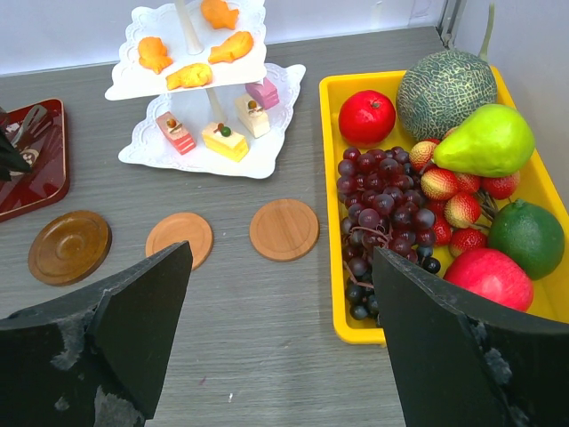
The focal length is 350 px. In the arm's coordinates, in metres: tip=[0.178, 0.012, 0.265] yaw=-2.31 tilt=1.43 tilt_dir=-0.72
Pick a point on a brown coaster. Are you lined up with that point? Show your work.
Brown coaster: at (285, 227)
Spot straight below the gripper: (315, 359)
Offset right in the image ≈ -0.031 m
Offset up in the image ≈ 0.157 m
Image right, in the arm's axes = (cos(yaw), sin(yaw)) = (cos(-2.31), sin(-2.31)) = (-0.674, -0.739)
Image up, in the arm's axes = (-sin(yaw), cos(yaw)) = (0.739, -0.674)
Move = offset right × image right + offset up × image up = -0.031 × (-0.674, -0.739) + 0.157 × (0.739, -0.674) = (0.137, -0.083) m
New position = tip + move = (0.178, 0.012) + (0.137, -0.083) = (0.315, -0.071) m
Distance to move = √(0.137² + (-0.083)²) = 0.160 m
Lined up (within 0.02 m)? 0.160 ≥ 0.02, so no
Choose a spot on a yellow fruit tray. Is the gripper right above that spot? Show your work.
Yellow fruit tray: at (536, 189)
Spot straight below the gripper: (315, 359)
Offset right in the image ≈ 0.255 m
Offset up in the image ≈ 0.162 m
Image right, in the arm's axes = (cos(yaw), sin(yaw)) = (cos(-2.31), sin(-2.31)) = (-0.674, -0.739)
Image up, in the arm's axes = (-sin(yaw), cos(yaw)) = (0.739, -0.674)
Move = offset right × image right + offset up × image up = 0.255 × (-0.674, -0.739) + 0.162 × (0.739, -0.674) = (-0.052, -0.298) m
New position = tip + move = (0.178, 0.012) + (-0.052, -0.298) = (0.126, -0.286) m
Distance to move = √((-0.052)² + (-0.298)²) = 0.303 m
Lined up (within 0.02 m)? 0.303 ≥ 0.02, so no
